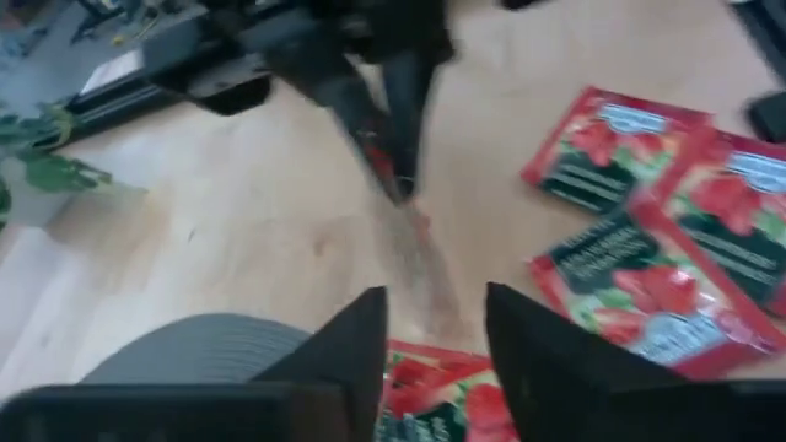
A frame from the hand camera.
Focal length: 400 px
Q1. how about the red strawberry tea sachet at <618, 140>, up or down from the gripper's centerline in the gripper cam?
A1. Up.

Q2. left or right for the red strawberry tea sachet at <618, 140>
A2. I'd say right.

Q3. If the gripper moves 0.059 meters in the direction it points, is it still short of the red strawberry tea sachet at <618, 140>, or not? True or false?
A3. true

